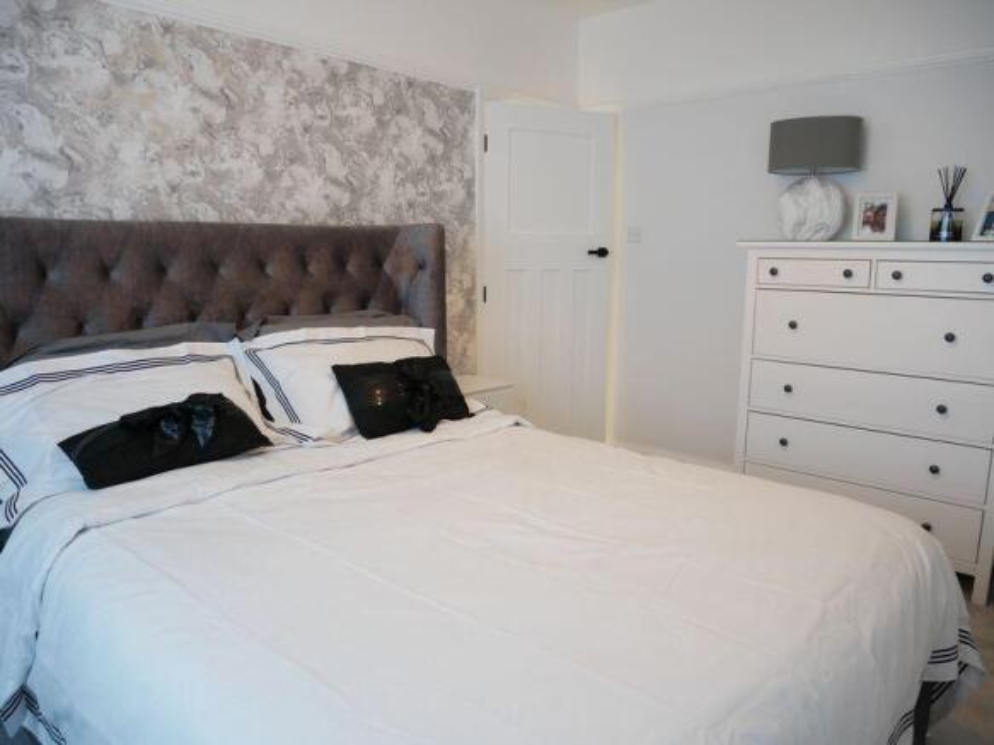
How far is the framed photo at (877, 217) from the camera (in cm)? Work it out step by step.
Opposite edges: (874, 193), (874, 241)
True size ≈ 19.7 cm
Size in pixels = 241 - 193 = 48 px
Focal length ≈ 690 px
Depth = focal length · true size / size in pixels = 690 · 19.7 / 48 = 283.2 cm
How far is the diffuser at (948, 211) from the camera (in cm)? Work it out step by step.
Opposite edges: (951, 166), (945, 242)
True size ≈ 29.4 cm
Size in pixels = √((951 - 945)² + (242 - 166)²) = 76 px
Depth = focal length · true size / size in pixels = 690 · 29.4 / 76 = 266.9 cm
